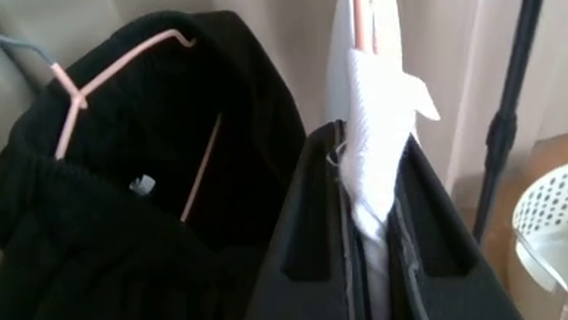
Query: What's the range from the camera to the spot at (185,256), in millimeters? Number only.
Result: 284
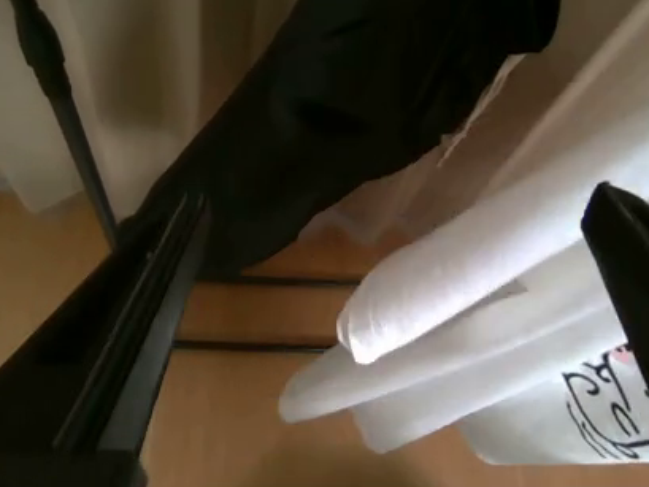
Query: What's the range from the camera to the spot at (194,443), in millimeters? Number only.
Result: 1099
